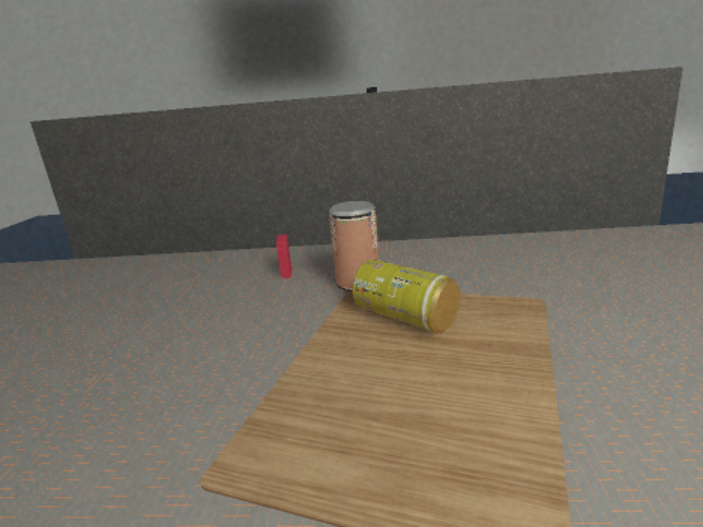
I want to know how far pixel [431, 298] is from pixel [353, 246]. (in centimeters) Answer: 16
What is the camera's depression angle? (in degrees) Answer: 22
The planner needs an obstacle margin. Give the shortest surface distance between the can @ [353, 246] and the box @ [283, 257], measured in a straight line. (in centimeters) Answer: 9
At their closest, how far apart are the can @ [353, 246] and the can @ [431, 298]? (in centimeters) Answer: 2
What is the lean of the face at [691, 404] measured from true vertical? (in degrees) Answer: 90
